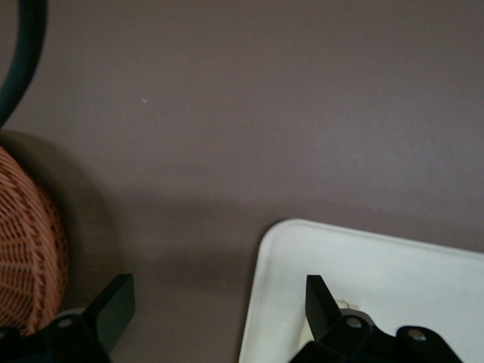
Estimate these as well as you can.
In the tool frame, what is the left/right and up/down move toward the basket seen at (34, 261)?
16.2 cm to the left, 2.4 cm down
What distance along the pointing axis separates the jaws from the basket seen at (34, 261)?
around 7.7 cm
